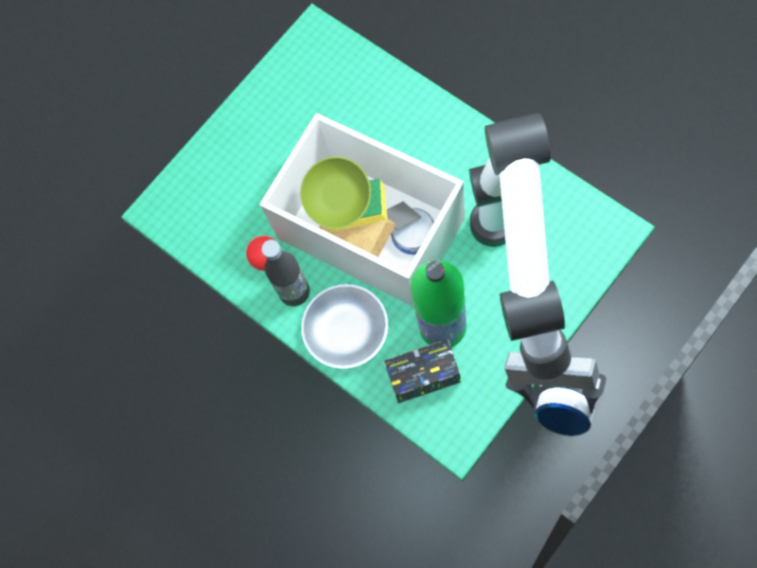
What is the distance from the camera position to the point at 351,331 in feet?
6.456

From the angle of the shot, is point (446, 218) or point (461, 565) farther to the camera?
point (461, 565)

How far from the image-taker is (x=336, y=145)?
6.573 feet

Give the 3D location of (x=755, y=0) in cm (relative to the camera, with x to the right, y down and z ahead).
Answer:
(102.5, -77.1, 290.1)

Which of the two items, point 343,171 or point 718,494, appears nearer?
point 343,171

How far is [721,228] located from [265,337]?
119.1 centimetres

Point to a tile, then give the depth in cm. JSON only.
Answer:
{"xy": [402, 215], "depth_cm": 198.2}

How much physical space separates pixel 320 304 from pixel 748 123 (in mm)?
1420

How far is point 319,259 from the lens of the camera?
79.65 inches

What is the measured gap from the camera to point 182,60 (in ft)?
9.896

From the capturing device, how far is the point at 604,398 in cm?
259.4

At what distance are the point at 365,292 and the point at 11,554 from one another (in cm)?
126.5

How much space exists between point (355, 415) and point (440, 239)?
85.2 cm

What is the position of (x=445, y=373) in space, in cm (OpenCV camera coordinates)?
(11.6, 15.6, 185.7)

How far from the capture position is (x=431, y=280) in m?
1.674

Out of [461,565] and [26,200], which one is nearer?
[461,565]

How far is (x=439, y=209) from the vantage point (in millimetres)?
2027

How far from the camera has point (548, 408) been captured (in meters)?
1.582
